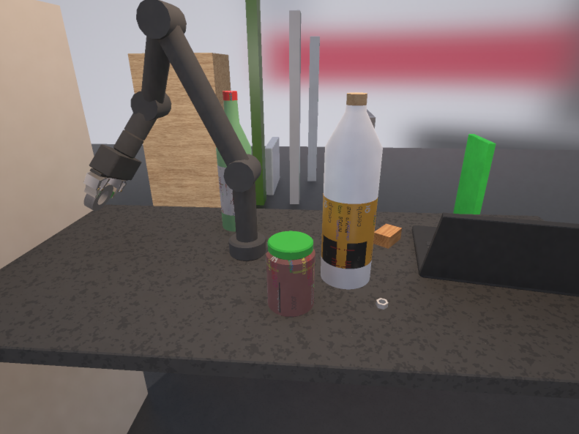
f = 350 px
* **the block at (387,236) depth from viewpoint:** 0.724 m
* **the laptop at (502,252) depth value:** 0.512 m
* **more remote of pixel (333,231) and pixel (222,192):** pixel (222,192)
* **pixel (150,300) depth:** 0.571 m
